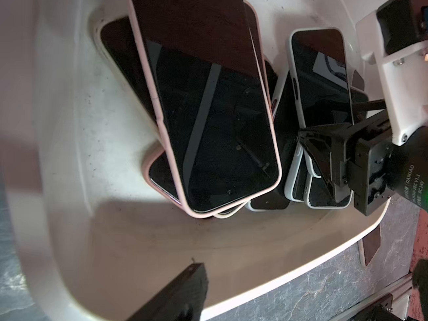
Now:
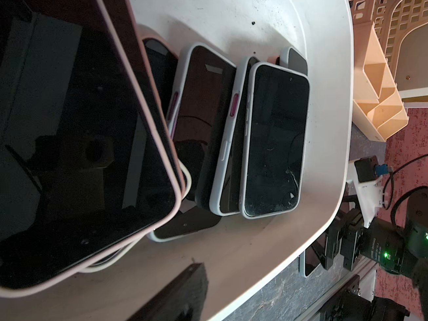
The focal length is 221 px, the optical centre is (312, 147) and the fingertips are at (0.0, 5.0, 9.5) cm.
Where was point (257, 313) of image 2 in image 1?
[303, 299]
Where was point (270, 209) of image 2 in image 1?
[327, 203]
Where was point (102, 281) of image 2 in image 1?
[213, 232]
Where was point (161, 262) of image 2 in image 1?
[248, 229]
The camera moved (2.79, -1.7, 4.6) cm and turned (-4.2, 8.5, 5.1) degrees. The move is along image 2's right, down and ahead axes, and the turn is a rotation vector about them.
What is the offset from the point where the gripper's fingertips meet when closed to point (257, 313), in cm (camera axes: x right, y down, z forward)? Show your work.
Same point in image 1: (303, 299)
Lens distortion: small
Without the rotation = (303, 299) rotated by (4.2, -8.5, -5.1) degrees = (283, 280)
Disparity in y = 280 - 313 = -33 px
Pixels from centre = 280 - 147 = 133 px
Depth = (focal length * move down - pixels from centre * move ahead) / disparity = (221 * (-1.7) - 133 * 4.6) / (-33) = (-375.7 - 611.8) / (-33) = -987.5 / (-33) = 29.9 cm
Right of the camera ≈ -7.5 cm
Down from the camera ≈ 21.2 cm
Offset = (right, down, depth) - fingertips = (-7.5, 21.2, 29.9) - (0.0, 5.0, 9.5) = (-7.5, 16.2, 20.4) cm
Would closing now pinch that exact spot? no
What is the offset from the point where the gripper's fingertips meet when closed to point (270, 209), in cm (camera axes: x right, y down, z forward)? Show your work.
Same point in image 1: (327, 203)
Lens distortion: small
Without the rotation = (327, 203) rotated by (4.2, -8.5, -5.1) degrees = (298, 186)
Disparity in x = 298 - 270 = 28 px
Pixels from centre = 298 - 312 = -14 px
Depth = (focal length * move right - pixels from centre * move ahead) / disparity = (221 * 2.79 - (-14) * 4.6) / 28 = (616.59 - (-64.4)) / 28 = 680.99 / 28 = 24.3 cm
Right of the camera ≈ -4.6 cm
Down from the camera ≈ 6.4 cm
Offset = (right, down, depth) - fingertips = (-4.6, 6.4, 24.3) - (0.0, 5.0, 9.5) = (-4.6, 1.4, 14.8) cm
Would closing now pinch that exact spot? no
